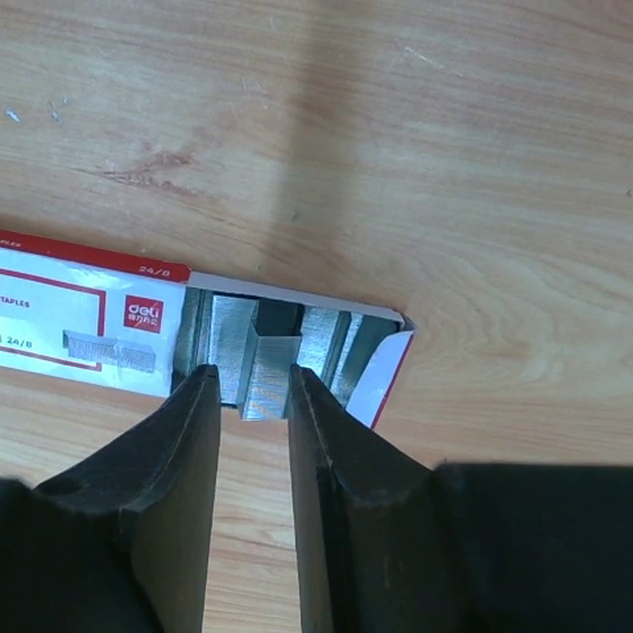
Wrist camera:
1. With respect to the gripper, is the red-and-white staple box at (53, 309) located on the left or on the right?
Left.
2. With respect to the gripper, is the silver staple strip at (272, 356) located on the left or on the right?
Right.
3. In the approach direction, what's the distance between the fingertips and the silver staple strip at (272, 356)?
0.9 cm.
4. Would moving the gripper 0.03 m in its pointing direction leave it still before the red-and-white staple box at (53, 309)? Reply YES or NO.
NO.
